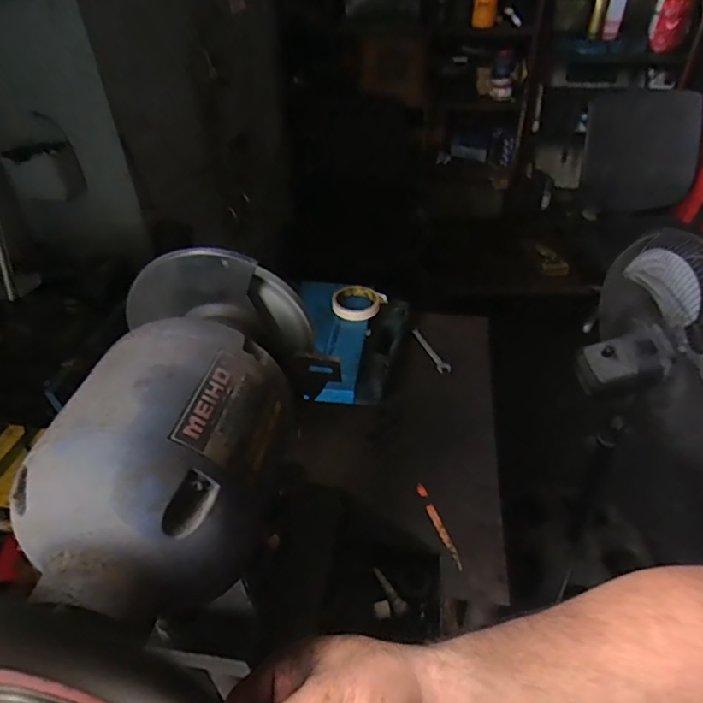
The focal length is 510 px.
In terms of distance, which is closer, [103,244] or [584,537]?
[103,244]

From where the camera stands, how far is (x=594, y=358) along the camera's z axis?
1.018m

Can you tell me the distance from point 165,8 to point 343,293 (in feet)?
2.595

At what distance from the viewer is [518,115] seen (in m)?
2.510

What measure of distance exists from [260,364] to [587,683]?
0.273 m

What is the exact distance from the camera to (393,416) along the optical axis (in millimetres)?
914

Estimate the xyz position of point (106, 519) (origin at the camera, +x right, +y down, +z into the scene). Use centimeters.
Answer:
(-11.9, 8.2, 25.1)

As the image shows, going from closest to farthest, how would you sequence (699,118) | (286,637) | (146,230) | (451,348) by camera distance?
(286,637)
(451,348)
(146,230)
(699,118)

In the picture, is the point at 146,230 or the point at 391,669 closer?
the point at 391,669

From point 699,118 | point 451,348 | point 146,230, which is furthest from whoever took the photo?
point 699,118

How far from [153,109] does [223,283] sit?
0.970 meters

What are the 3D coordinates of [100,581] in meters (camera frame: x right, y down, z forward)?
(-0.122, 0.111, 0.249)

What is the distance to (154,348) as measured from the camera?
31.7 cm

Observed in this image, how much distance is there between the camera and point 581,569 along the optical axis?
4.870 ft

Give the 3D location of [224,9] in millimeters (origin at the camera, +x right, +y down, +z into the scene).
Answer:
(-364, -980, 1474)

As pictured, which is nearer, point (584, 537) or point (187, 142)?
point (187, 142)

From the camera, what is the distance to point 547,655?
30.2 cm

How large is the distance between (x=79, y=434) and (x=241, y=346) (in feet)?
0.359

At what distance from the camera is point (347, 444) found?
33.13 inches

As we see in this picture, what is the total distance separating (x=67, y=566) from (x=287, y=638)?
17.8cm

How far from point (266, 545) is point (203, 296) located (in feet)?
0.664

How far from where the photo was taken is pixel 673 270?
3.339 ft

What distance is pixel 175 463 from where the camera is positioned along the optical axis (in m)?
0.265
